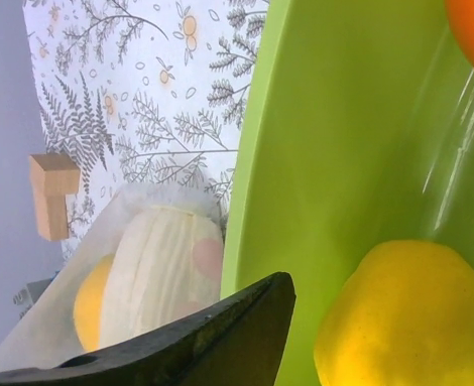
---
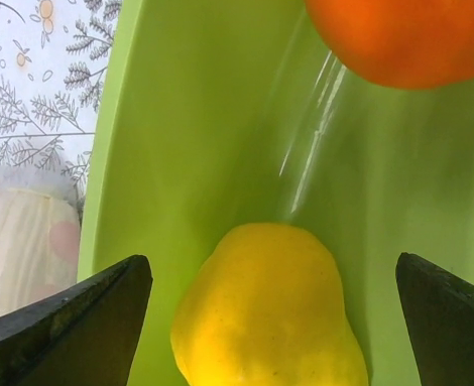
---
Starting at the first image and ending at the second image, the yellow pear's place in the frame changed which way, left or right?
left
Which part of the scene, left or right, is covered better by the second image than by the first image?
right
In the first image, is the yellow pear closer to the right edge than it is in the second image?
yes
